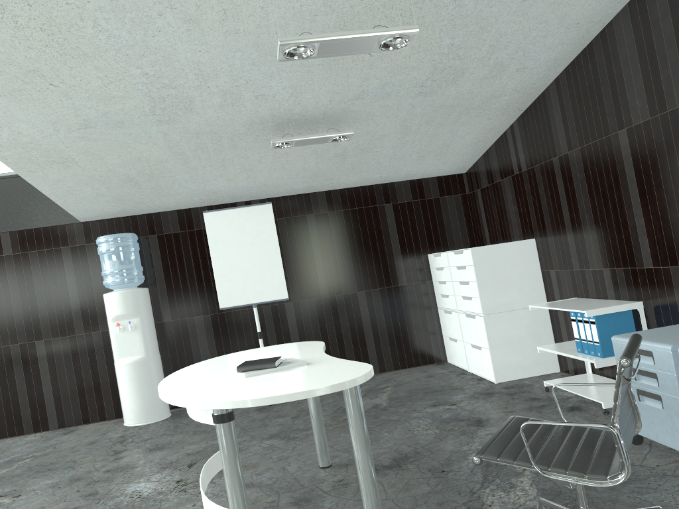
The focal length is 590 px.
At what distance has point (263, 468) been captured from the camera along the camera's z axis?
145 inches

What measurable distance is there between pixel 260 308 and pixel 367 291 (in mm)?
1133

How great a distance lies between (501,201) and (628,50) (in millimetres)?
2216

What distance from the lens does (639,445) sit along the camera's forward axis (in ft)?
10.3

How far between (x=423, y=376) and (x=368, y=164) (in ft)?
6.94

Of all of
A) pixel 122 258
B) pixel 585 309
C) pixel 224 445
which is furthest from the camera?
pixel 122 258

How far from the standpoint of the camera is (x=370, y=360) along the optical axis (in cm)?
618

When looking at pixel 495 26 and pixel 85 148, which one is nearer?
pixel 495 26

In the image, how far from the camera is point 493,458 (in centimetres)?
212

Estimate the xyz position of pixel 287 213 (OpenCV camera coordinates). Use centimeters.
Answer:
(-54, -42, 613)

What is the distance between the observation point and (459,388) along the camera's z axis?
501cm

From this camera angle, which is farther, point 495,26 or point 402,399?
point 402,399

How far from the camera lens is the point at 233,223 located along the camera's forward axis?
18.6ft

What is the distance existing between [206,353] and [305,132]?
2632 millimetres

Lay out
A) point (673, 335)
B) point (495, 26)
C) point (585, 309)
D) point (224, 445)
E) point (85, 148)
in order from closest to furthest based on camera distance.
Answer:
1. point (224, 445)
2. point (673, 335)
3. point (495, 26)
4. point (585, 309)
5. point (85, 148)

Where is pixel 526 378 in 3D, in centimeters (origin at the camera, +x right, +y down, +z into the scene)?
(159, 106, 500)

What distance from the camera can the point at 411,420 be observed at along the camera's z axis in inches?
168

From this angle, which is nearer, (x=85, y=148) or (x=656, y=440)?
(x=656, y=440)

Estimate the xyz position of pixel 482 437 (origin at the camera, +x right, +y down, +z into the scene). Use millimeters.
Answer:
(886, 1137, 3647)

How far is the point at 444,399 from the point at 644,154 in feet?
7.67

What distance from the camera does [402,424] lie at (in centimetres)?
420

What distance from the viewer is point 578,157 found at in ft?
13.9

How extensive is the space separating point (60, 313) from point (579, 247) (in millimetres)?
4796
